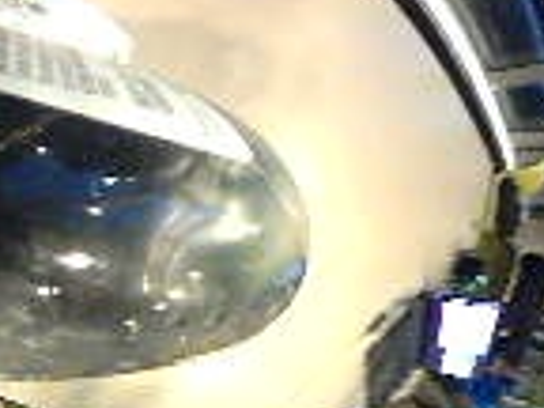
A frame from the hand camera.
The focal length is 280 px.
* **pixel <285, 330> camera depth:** 474 millimetres
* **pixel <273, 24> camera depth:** 366 millimetres
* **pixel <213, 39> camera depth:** 316 millimetres
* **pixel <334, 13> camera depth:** 437 millimetres
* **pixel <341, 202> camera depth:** 498 millimetres
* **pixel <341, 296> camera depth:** 546 millimetres
